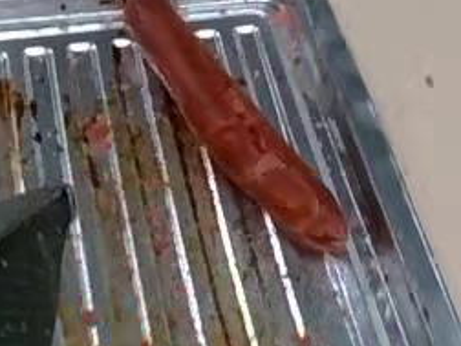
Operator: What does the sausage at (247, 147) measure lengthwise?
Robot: Approx. 4 in.
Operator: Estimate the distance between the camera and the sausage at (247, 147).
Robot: Approx. 8 in.
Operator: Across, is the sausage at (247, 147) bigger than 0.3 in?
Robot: Yes.
